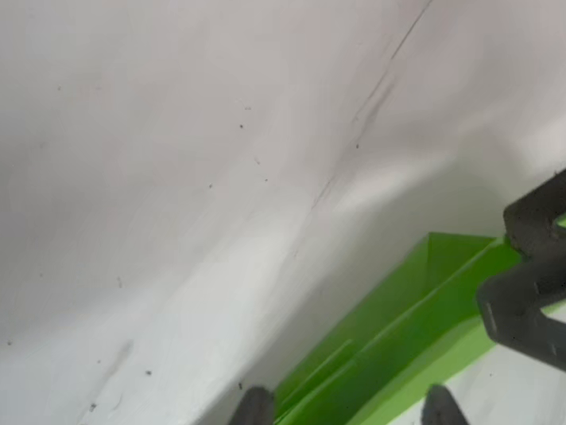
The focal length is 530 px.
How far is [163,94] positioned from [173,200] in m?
0.03

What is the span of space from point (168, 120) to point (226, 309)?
0.183 feet

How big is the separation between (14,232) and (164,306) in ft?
0.14

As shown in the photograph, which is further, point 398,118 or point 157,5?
point 398,118

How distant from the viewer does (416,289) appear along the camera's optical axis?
0.19 metres

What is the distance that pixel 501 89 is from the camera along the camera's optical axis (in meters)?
0.21

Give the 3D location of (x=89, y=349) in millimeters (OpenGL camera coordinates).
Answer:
(-50, -33, -159)

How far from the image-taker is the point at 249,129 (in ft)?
0.56

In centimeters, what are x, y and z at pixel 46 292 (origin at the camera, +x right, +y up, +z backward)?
(-6.0, -1.8, -15.4)

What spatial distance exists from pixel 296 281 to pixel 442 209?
64mm

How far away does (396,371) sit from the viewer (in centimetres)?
17.4

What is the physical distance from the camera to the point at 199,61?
0.531 feet

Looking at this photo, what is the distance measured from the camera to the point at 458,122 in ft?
0.66

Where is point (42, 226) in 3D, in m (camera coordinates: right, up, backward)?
(-0.062, -0.002, -0.151)

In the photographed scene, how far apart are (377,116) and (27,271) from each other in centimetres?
11.4

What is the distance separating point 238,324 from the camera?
17.4 centimetres

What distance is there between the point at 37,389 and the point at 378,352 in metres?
0.10

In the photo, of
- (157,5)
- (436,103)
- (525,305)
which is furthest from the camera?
(436,103)

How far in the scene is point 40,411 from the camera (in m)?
0.16

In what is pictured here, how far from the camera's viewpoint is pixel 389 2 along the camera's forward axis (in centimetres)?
18.6

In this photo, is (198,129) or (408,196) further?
(408,196)

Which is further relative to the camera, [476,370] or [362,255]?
[476,370]

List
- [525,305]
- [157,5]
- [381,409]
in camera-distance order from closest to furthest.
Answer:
[525,305], [157,5], [381,409]
